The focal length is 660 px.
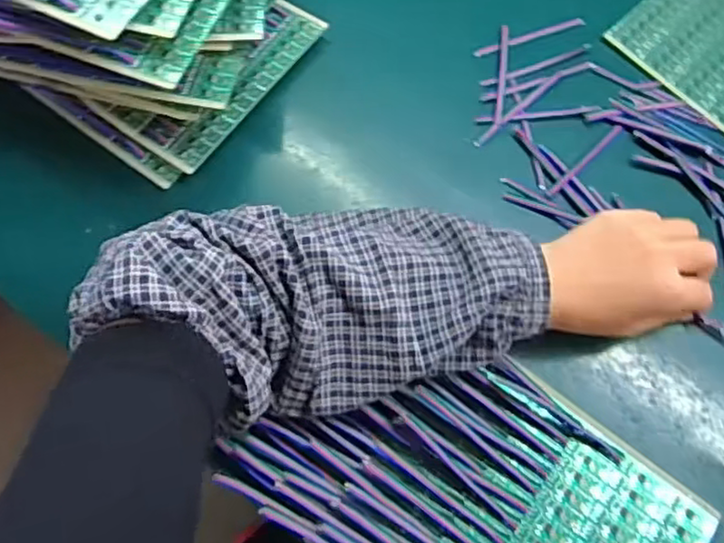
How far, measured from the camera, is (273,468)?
41.3 centimetres

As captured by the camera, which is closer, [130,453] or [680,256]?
[130,453]

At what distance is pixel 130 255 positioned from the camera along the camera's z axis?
0.325m

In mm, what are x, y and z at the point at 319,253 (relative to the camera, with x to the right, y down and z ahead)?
(-24, -12, 376)

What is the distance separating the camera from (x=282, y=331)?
1.229 ft

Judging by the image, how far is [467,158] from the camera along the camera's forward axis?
1.635 feet

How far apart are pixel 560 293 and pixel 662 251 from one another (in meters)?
0.069

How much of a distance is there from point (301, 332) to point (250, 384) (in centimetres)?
3.9

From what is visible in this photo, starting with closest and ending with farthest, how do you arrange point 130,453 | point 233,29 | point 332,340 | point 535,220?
point 130,453
point 332,340
point 233,29
point 535,220

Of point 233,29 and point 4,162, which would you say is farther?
point 4,162

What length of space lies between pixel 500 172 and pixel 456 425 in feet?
0.619

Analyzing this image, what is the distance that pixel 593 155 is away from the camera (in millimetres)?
506

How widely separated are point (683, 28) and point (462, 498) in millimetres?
428

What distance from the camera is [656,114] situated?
0.513m

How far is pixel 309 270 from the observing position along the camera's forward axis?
0.375m

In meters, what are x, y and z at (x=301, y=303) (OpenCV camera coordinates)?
(-0.032, 0.015, 0.364)

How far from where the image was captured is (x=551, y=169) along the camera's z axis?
49.7 cm

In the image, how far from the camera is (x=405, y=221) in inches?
16.80

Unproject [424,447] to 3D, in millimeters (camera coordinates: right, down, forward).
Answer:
(39, 106, 425)

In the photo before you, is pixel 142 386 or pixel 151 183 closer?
pixel 142 386

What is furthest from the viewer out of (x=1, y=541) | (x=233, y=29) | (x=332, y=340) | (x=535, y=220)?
(x=535, y=220)

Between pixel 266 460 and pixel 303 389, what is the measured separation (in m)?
0.058

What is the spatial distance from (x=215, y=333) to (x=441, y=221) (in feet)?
0.517
